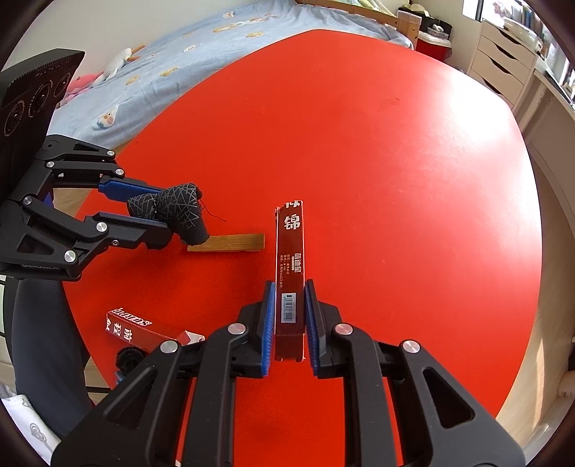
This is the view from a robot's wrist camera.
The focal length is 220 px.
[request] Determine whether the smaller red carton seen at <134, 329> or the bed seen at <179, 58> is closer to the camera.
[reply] smaller red carton
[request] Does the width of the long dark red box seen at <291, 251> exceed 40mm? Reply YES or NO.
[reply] NO.
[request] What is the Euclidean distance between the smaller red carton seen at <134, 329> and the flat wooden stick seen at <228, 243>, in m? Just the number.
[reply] 0.099
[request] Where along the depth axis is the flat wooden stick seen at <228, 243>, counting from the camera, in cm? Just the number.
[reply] 15.4
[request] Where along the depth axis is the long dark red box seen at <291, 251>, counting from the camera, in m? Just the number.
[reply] 0.125
